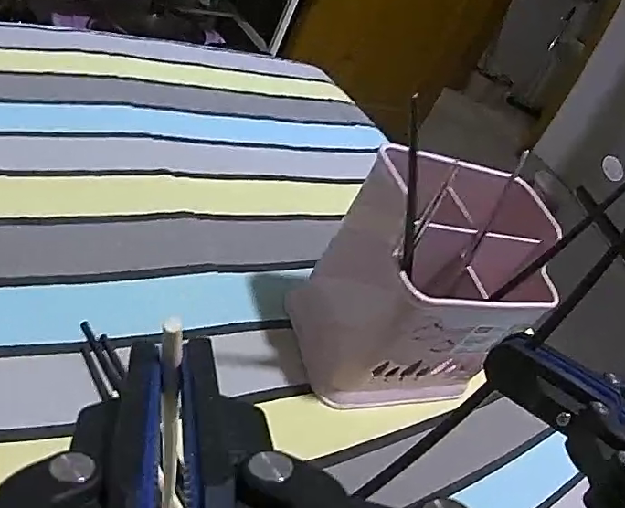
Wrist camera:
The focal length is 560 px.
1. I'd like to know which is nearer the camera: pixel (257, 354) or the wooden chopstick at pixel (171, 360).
the wooden chopstick at pixel (171, 360)
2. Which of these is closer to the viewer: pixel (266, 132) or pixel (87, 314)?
pixel (87, 314)
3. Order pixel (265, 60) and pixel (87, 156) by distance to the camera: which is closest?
pixel (87, 156)
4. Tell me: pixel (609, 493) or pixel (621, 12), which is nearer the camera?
pixel (609, 493)
